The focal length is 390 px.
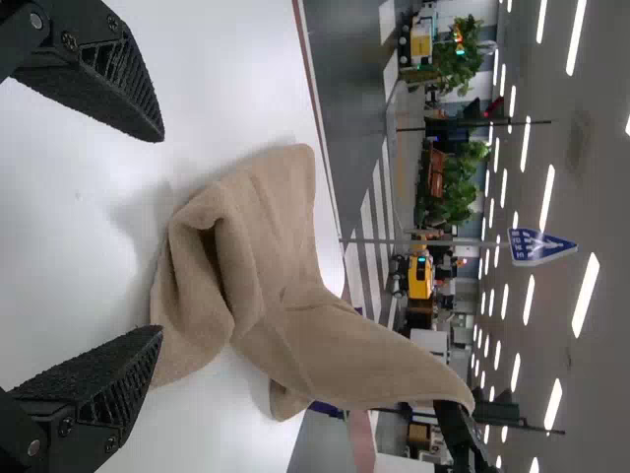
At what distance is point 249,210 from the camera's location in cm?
38.9

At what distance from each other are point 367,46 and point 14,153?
18.110ft

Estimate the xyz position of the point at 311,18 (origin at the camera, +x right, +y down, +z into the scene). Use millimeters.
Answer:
(-22, -1685, 3017)

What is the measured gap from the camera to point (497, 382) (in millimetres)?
9903

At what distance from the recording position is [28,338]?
8.48 inches

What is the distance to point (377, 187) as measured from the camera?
585.9 centimetres

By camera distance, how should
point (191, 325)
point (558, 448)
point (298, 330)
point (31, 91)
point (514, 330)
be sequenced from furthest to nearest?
point (514, 330), point (558, 448), point (298, 330), point (191, 325), point (31, 91)

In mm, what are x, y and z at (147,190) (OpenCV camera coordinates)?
(-129, -32, 298)

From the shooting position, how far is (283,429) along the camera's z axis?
557mm

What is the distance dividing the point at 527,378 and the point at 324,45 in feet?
25.309

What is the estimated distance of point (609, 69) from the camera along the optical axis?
166.75 inches

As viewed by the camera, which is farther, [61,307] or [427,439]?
[427,439]

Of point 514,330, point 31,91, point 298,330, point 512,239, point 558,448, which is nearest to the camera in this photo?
point 31,91

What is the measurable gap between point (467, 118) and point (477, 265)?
19.963 feet

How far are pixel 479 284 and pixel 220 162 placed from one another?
39.552ft

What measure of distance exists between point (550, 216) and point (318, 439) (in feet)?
17.693

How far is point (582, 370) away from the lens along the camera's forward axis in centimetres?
489.3

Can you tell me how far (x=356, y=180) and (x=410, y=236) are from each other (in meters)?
4.865

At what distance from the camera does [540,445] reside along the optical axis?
21.896 feet

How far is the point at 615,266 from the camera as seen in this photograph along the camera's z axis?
13.220ft

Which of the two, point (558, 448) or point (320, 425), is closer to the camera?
point (320, 425)

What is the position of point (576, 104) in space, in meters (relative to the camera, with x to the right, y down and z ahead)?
(3.631, -1.771, 5.301)

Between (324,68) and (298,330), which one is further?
(324,68)
